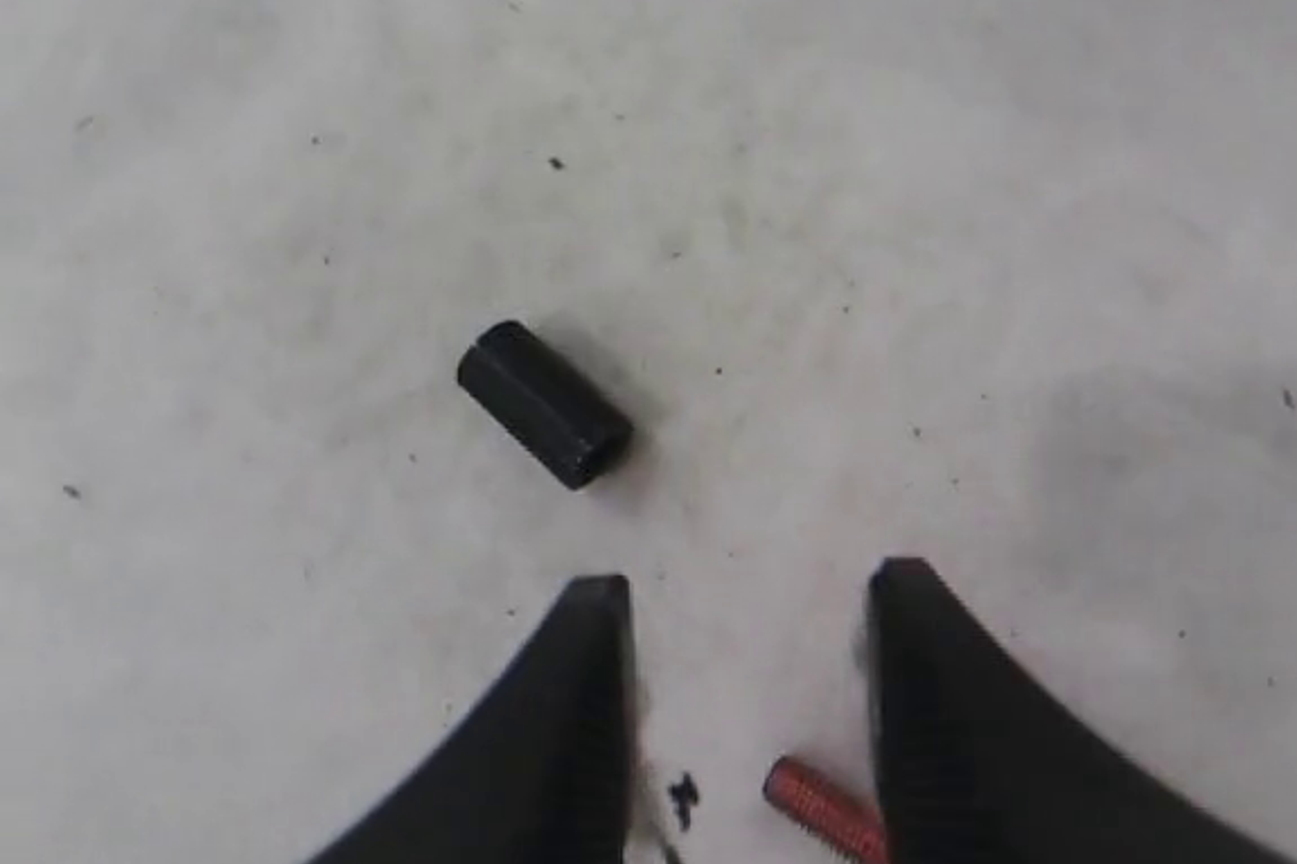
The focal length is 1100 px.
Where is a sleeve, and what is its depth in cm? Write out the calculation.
Pixel: (544, 404)
Opposite edges: (479, 339), (611, 466)
Size in the image = sqrt((611 - 479)^2 + (466 - 339)^2) = 183 px
Real size ≈ 3.9 cm
Distance from the camera = focal length * real size / size in the image = 1100 * 3.9 / 183 = 23.4 cm
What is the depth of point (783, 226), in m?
0.23
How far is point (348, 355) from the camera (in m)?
0.26
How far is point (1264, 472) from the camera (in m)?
0.20
